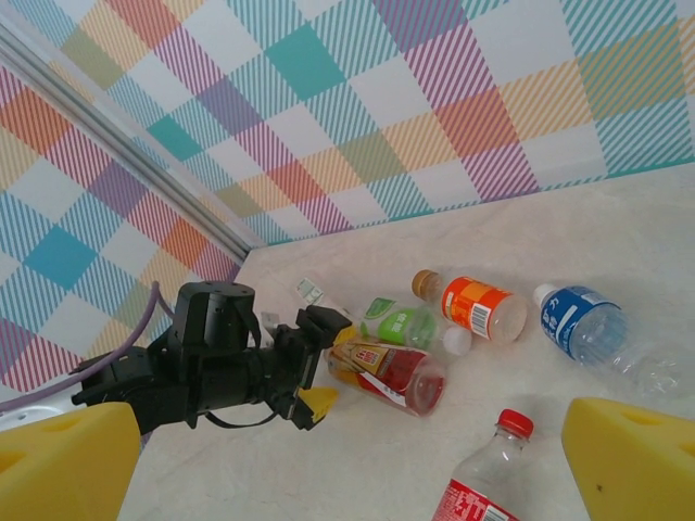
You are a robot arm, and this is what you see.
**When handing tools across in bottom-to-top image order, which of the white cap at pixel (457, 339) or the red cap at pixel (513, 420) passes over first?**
the red cap

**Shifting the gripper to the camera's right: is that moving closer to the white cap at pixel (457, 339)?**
yes

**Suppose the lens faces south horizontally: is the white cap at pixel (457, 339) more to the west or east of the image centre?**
west

